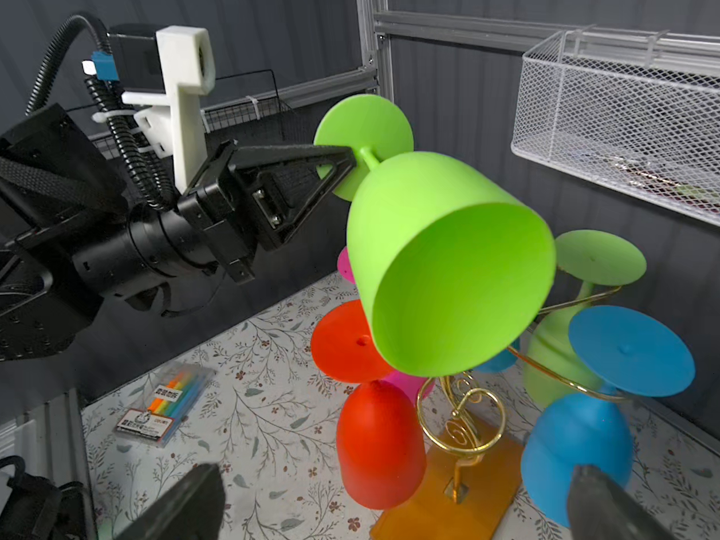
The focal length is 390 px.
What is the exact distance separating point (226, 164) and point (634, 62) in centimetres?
44.8

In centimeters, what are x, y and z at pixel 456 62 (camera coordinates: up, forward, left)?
(34.1, 65.9, -17.1)

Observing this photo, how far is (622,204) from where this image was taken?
51.0 centimetres

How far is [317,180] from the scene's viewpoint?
29.7 centimetres

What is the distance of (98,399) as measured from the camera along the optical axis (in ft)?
2.455

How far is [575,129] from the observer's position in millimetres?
409

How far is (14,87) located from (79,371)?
0.452 m

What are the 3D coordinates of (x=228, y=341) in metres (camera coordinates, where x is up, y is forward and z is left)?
(-0.134, 0.804, 0.258)

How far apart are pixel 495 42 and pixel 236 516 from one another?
72.9cm

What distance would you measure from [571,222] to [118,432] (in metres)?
0.796

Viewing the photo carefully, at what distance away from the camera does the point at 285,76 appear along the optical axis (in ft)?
2.414

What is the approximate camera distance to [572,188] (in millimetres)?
567

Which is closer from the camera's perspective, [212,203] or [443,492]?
[212,203]

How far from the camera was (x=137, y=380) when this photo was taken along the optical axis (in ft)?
2.478

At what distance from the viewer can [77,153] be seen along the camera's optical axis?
26.1cm

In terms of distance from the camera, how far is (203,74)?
236mm

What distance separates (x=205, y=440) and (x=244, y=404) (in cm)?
7.4

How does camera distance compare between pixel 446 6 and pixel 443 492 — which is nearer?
pixel 443 492

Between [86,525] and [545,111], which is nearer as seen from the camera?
[545,111]

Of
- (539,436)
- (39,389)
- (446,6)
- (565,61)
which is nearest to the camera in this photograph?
(539,436)

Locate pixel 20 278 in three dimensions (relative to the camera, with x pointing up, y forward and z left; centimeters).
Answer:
(-0.5, 28.8, 22.9)

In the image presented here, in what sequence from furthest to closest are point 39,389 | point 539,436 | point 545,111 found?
point 39,389 → point 545,111 → point 539,436

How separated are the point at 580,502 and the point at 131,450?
0.724 m
